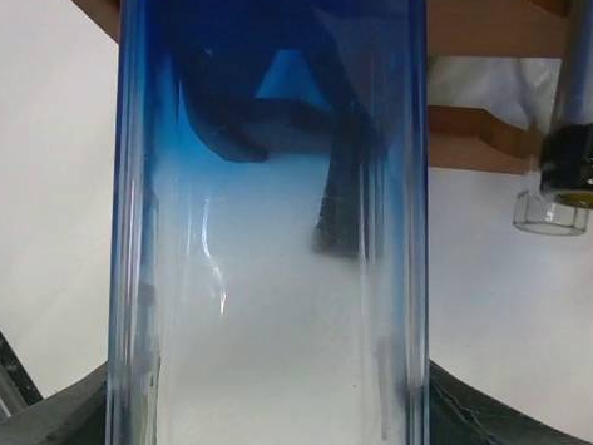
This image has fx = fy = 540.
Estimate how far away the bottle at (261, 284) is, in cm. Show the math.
Physical span ≈ 5.6 cm
Edges: (112, 284), (425, 284)
Span in the image = 425 − 112 = 313 px
Distance from the camera = focal length × physical span ÷ span in the image = 540 × 5.6 ÷ 313 = 9.7 cm
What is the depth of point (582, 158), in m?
0.128
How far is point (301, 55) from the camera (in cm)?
9.8
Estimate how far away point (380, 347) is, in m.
0.094
